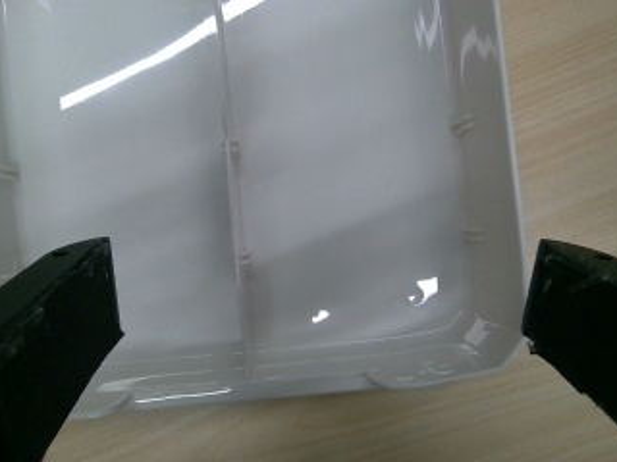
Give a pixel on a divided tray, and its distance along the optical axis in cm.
(230, 153), 15 cm
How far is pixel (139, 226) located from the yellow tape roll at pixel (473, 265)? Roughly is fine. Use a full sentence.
I can't tell, because I don't see any yellow tape roll.
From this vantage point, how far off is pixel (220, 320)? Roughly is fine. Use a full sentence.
Pixel (220, 320) sits 15 cm from the camera.
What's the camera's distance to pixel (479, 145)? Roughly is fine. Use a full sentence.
The camera is separated from pixel (479, 145) by 16 cm.
